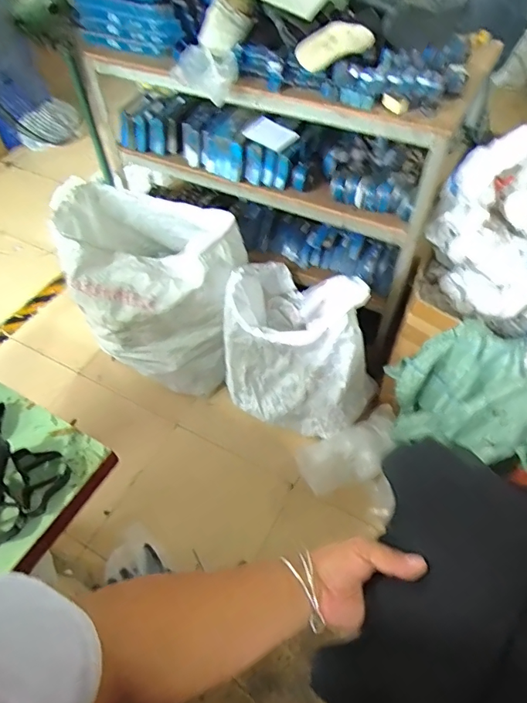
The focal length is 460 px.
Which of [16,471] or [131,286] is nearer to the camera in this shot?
[16,471]

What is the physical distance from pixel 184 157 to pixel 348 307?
73.0 cm

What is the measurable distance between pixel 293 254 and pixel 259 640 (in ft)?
4.257

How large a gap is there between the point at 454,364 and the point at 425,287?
31.0 cm

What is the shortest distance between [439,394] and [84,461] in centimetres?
95.5

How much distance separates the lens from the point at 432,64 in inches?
44.04

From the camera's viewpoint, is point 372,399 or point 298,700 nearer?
point 298,700

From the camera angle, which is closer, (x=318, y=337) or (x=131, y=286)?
(x=318, y=337)

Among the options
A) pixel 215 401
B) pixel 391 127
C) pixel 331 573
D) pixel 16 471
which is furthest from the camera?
pixel 215 401

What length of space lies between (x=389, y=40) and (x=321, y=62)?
0.198 meters

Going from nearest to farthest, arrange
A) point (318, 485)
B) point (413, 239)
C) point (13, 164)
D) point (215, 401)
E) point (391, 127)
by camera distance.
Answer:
point (391, 127)
point (413, 239)
point (318, 485)
point (215, 401)
point (13, 164)

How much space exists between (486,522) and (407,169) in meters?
1.236

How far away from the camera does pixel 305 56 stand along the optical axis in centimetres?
108.8

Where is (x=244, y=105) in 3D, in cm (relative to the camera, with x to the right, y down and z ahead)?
(-5.1, -66.6, 123.5)

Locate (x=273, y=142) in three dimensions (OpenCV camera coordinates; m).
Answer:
(0.028, -0.598, 1.305)

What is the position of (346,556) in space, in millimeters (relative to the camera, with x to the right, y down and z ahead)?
(81, 199, 444)

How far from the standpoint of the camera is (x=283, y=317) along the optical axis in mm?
1673

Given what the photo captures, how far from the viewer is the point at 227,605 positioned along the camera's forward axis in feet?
1.343

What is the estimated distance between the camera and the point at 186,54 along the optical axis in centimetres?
129.9

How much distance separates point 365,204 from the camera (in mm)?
1291

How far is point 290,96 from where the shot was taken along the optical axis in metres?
1.162

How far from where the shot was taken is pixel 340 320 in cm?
124.9

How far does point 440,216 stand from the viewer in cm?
132.7
